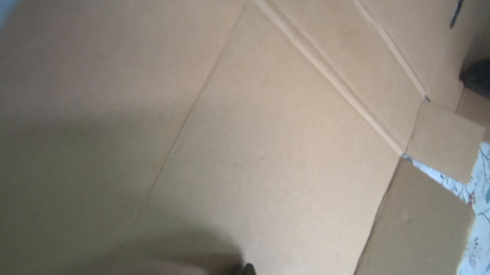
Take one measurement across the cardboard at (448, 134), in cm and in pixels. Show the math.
Actual span ≈ 4.7 cm
Edge pixels: (433, 167), (458, 115)
Apparent span = √((458 - 433)² + (167 - 115)²) = 58 px
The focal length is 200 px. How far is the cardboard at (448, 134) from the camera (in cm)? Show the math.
Distance from the camera = focal length · actual span / apparent span = 200 · 4.7 / 58 = 16.2 cm
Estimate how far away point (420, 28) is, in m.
0.138
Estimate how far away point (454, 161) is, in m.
0.164
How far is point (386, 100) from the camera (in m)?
0.131
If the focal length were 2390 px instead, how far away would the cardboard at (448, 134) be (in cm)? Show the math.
Distance from the camera = focal length · actual span / apparent span = 2390 · 4.7 / 58 = 193.7 cm
